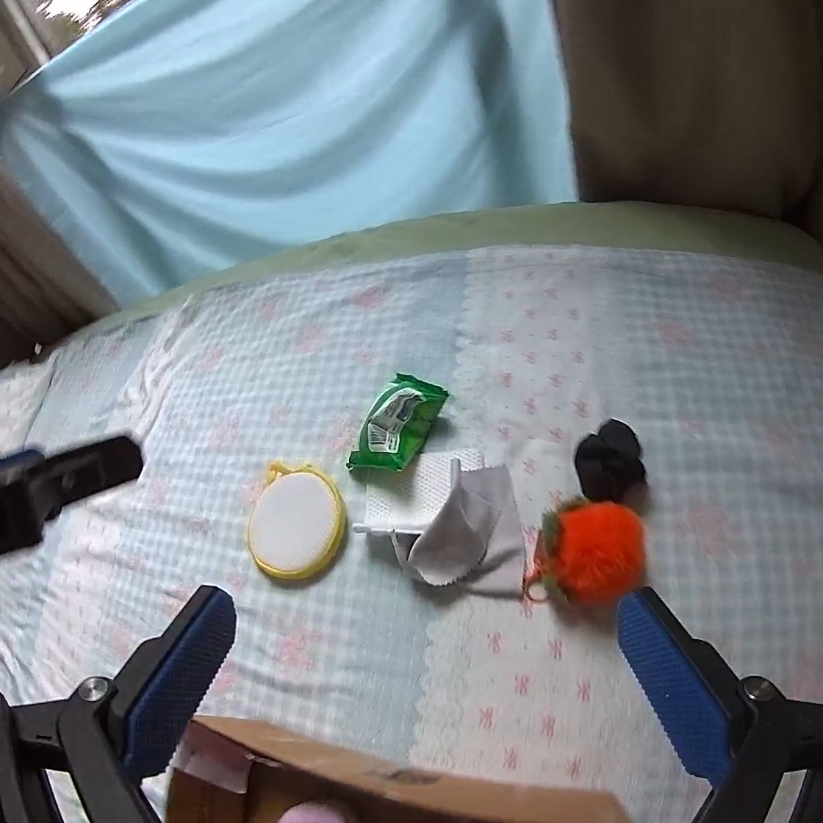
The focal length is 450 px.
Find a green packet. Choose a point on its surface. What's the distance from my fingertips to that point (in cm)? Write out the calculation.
Where the fingertips would meet: at (427, 588), depth ≈ 12.9 cm
Green packet: at (395, 427), depth ≈ 40.9 cm
Forward = object depth - fingertip depth = 40.9 - 12.9 = 28.0 cm
Right of the fingertips ≈ -2.6 cm
Down from the fingertips ≈ -7.0 cm
Distance = √(forward² + right² + down²) = √(28.0² + (-2.6)² + (-7.0)²) = 29.0 cm
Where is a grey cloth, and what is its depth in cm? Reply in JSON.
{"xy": [473, 543], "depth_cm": 34.3}
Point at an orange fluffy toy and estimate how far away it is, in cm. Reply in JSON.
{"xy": [588, 559], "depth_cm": 28.3}
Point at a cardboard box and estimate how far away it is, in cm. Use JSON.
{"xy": [253, 752], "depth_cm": 24.2}
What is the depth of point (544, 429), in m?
0.39
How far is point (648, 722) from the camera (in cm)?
25.8
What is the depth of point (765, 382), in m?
0.34
